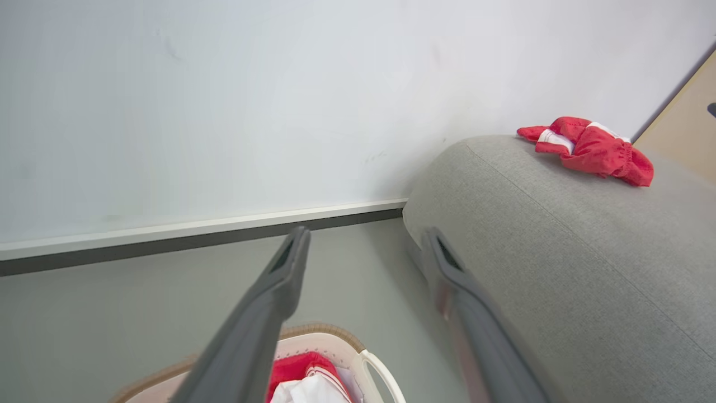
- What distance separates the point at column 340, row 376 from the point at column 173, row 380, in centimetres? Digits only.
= 20.1
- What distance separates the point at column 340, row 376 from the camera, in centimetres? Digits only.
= 37.3
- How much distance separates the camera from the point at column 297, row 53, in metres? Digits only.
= 0.405
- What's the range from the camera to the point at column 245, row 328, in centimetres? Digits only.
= 6.4
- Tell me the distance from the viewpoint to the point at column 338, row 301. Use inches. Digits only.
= 22.0
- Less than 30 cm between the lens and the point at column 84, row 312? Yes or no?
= no
